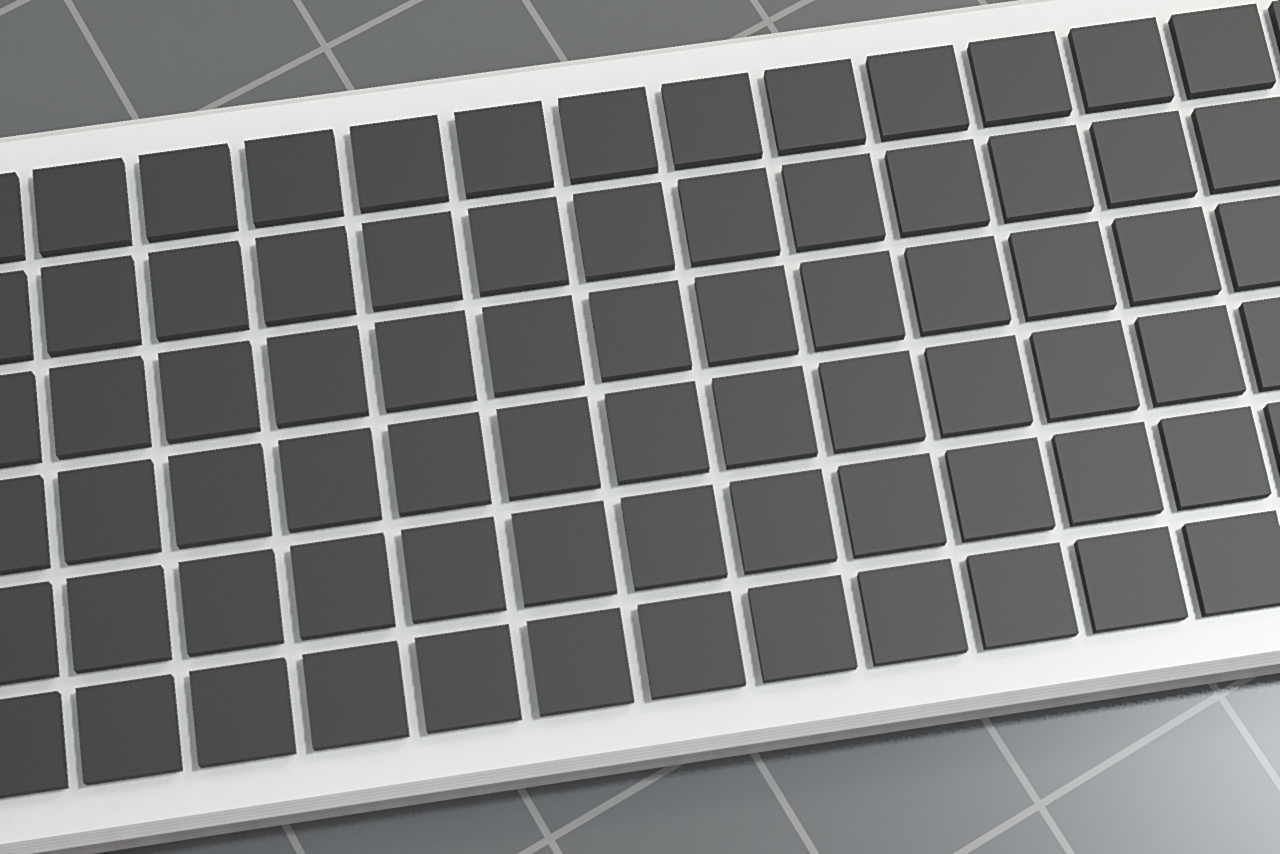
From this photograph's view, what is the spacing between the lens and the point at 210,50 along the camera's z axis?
441 millimetres

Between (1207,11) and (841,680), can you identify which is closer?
(841,680)

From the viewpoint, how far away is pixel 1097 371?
0.406 metres

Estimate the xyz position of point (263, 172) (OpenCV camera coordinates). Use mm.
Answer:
(-67, -46, 416)

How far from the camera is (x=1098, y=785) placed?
0.401 metres

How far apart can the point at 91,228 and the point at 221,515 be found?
0.059 m

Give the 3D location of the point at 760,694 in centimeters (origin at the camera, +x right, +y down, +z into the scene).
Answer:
(2.0, 4.5, 39.1)

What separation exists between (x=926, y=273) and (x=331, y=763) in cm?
13.4

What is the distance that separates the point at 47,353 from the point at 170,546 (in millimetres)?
42

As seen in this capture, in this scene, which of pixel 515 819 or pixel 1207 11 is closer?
pixel 515 819

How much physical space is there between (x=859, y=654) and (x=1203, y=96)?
0.403ft

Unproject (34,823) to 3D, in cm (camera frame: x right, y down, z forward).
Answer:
(-10.0, 6.6, 38.4)

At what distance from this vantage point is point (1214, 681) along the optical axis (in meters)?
0.403

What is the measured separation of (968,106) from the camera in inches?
16.70

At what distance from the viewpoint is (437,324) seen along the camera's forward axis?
407 mm

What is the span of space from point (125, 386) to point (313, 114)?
61 mm

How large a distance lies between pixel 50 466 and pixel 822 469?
134 mm

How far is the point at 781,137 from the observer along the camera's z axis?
41.9cm

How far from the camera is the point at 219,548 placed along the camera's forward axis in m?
0.398

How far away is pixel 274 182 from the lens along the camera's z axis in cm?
41.5

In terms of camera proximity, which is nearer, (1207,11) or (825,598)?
(825,598)
